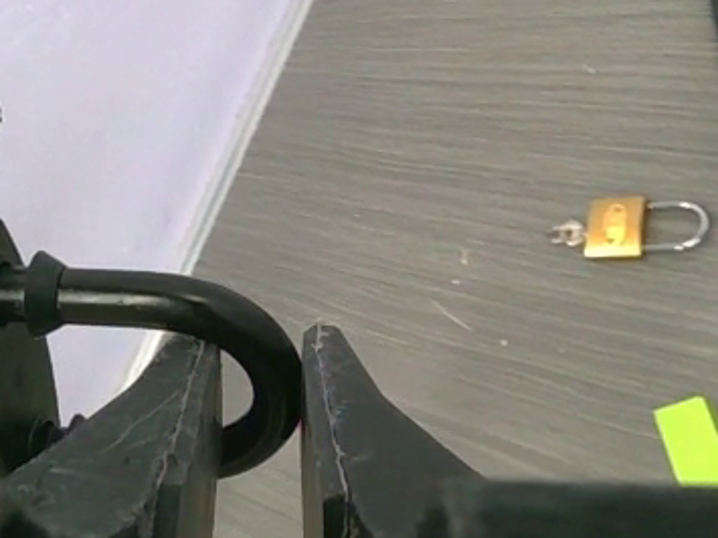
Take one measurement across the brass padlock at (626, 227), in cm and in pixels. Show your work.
Real span ≈ 8.4 cm
Edge pixels: (555, 227), (708, 227)
Span in pixels = 708 − 555 = 153 px
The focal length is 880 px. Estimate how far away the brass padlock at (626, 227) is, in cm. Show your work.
Distance from the camera = focal length × real span ÷ span in pixels = 880 × 8.4 ÷ 153 = 48.3 cm
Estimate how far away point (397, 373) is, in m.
0.561
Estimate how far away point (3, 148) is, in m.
0.674
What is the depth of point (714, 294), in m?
0.457
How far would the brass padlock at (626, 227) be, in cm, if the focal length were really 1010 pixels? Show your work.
Distance from the camera = focal length × real span ÷ span in pixels = 1010 × 8.4 ÷ 153 = 55.5 cm
